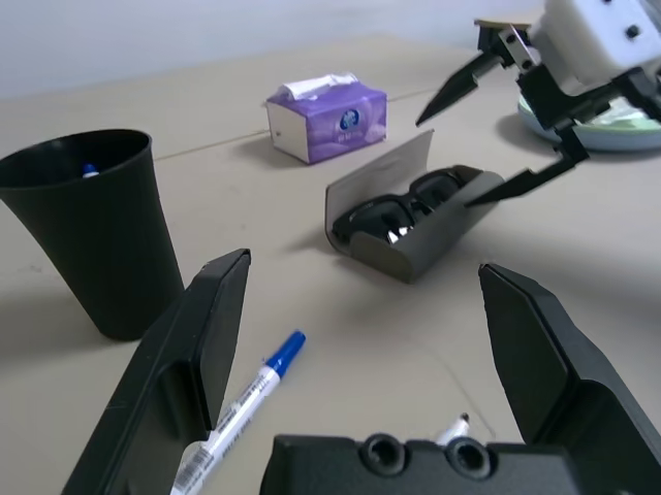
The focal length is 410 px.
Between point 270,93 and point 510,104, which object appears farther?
point 270,93

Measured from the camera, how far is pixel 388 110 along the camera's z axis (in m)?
0.64

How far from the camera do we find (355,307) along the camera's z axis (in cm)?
28.9

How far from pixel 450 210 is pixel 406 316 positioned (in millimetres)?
106

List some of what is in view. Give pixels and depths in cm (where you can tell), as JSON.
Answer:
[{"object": "tissue box", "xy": [325, 116], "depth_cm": 46.1}, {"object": "grey glasses case", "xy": [413, 223]}]

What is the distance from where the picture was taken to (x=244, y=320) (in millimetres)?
287

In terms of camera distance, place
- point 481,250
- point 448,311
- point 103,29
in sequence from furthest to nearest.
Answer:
point 103,29 → point 481,250 → point 448,311

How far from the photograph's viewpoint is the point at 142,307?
26.1 centimetres

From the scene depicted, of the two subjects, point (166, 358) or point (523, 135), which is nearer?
point (166, 358)

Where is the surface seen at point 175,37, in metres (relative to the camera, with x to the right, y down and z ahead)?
(-0.396, -0.543, 1.030)

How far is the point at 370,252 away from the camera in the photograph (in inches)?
12.46

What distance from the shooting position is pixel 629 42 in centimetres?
22.3

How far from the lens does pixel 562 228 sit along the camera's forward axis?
13.75 inches

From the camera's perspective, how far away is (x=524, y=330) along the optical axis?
9.7 centimetres

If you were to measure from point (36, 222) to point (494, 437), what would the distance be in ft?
0.85

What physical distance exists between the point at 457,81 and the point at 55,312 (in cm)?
34.7

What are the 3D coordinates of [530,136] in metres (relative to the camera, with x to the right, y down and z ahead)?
(0.256, -0.144, 0.515)

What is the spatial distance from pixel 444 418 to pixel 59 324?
273 mm
